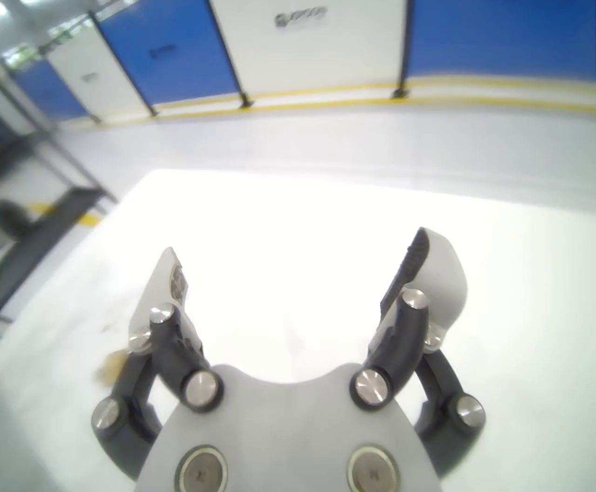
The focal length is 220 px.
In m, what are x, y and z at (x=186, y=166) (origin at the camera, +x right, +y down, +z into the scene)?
(-0.916, -0.614, 1.895)

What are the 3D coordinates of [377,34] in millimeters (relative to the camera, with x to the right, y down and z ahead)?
(591, -1426, 1480)

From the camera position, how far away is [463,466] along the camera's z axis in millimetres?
187

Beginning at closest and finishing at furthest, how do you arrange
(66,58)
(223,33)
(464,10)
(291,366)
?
1. (291,366)
2. (464,10)
3. (223,33)
4. (66,58)

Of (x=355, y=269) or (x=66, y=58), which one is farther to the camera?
(x=66, y=58)

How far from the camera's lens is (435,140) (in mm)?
1331

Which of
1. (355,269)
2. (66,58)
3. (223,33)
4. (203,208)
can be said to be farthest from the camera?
(66,58)

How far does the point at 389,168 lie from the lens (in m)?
1.301

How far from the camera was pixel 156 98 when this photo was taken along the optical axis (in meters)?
2.531

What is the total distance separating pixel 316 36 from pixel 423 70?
841mm

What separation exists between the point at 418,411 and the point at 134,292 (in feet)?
1.510

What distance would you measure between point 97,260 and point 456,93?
7.211 feet

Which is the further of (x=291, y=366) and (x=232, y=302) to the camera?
(x=232, y=302)

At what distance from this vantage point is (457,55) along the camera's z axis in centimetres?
140.7

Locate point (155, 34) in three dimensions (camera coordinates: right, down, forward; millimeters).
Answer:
(-1265, -1872, 1911)

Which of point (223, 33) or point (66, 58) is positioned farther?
point (66, 58)

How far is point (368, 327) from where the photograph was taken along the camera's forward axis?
28.0cm

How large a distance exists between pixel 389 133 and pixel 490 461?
163.3 centimetres

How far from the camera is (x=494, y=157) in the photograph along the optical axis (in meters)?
1.155

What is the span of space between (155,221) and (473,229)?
0.611m

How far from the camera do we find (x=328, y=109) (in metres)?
1.814

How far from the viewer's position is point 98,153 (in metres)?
2.603

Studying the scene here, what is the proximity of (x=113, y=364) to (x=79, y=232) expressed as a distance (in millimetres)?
1937
